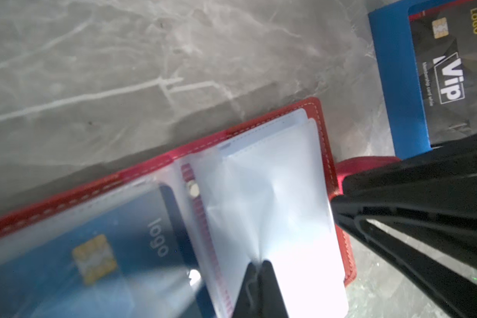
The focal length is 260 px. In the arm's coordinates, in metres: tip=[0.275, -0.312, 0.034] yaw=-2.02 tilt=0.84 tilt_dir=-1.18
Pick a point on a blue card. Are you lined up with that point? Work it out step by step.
Blue card: at (98, 293)
Going straight down, the gripper lands at: (239, 255)
Error right in the picture: about -0.052 m
Error up in the picture: about 0.002 m
Picture right, in the arm's axes = (cos(yaw), sin(yaw)) = (cos(-2.02), sin(-2.02)) = (-0.434, -0.901)
Picture up, in the arm's axes = (-sin(yaw), cos(yaw)) = (0.901, -0.434)
Move = error right * picture right + error up * picture up = -0.052 * (-0.434, -0.901) + 0.002 * (0.901, -0.434) = (0.024, 0.046) m
New position = tip + move = (0.275, -0.312) + (0.024, 0.046) = (0.299, -0.266) m
Distance to move = sqrt(0.024^2 + 0.046^2) = 0.052 m
Lined up (within 0.02 m)? 0.052 >= 0.02, so no
